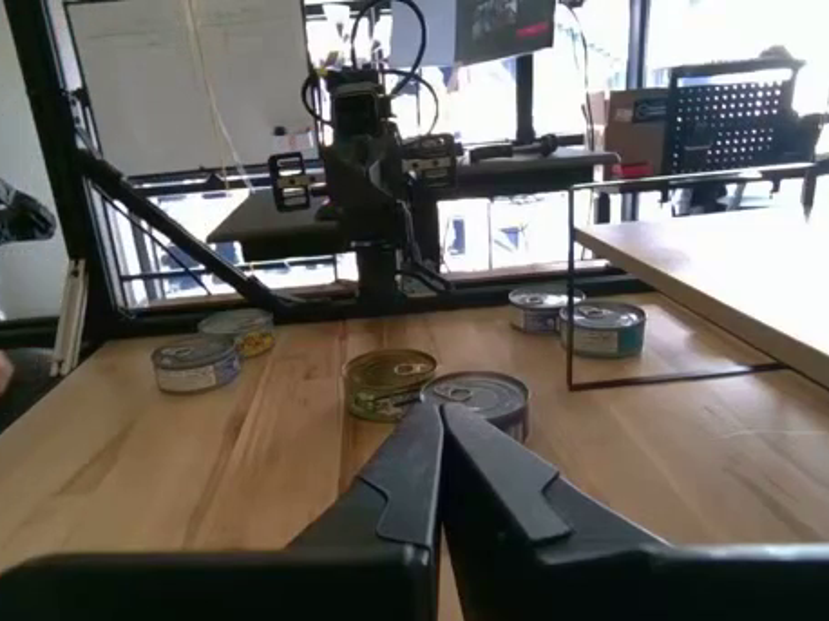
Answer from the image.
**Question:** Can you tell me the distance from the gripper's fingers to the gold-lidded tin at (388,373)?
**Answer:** The fingertips are 40.9cm from the gold-lidded tin at (388,373).

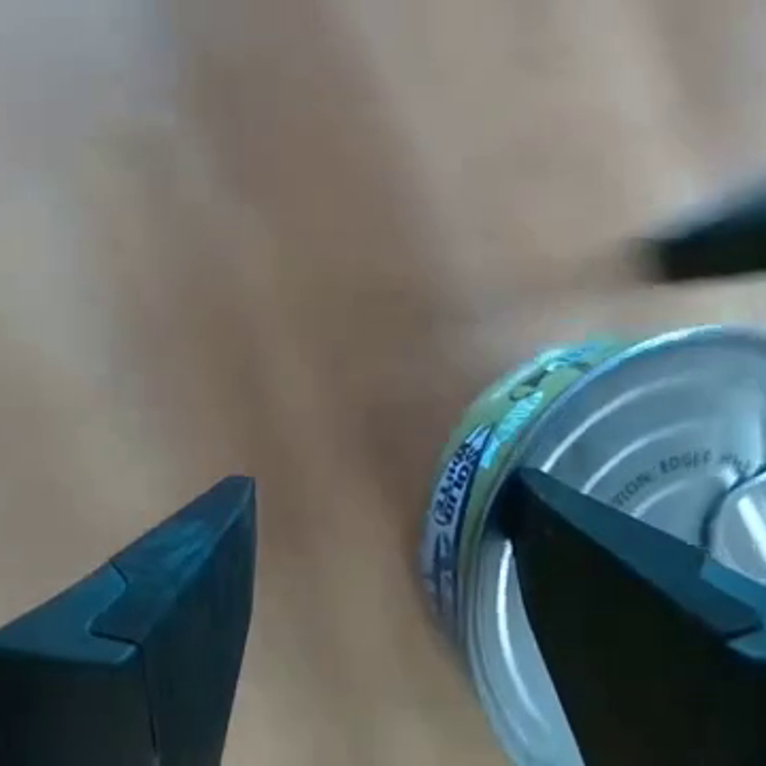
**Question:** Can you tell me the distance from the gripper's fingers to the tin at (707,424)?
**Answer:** The fingertips are 5.3cm from the tin at (707,424).

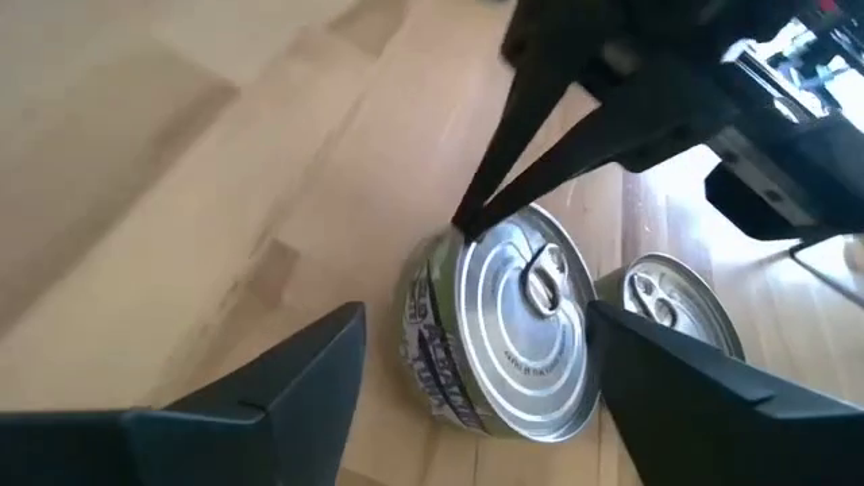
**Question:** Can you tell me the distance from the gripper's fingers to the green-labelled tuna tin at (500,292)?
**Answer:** The fingertips are 4.5cm from the green-labelled tuna tin at (500,292).

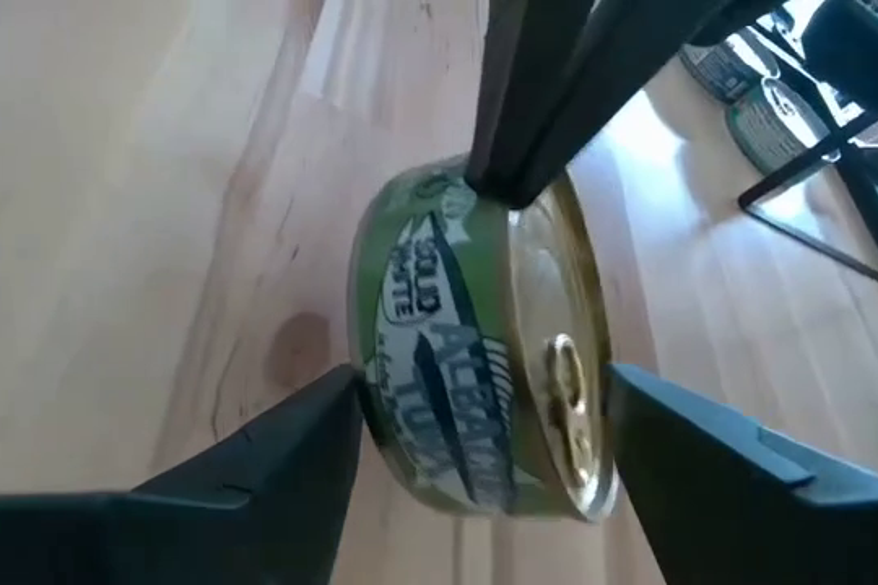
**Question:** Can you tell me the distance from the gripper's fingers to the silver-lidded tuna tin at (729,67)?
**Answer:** The fingertips are 43.5cm from the silver-lidded tuna tin at (729,67).

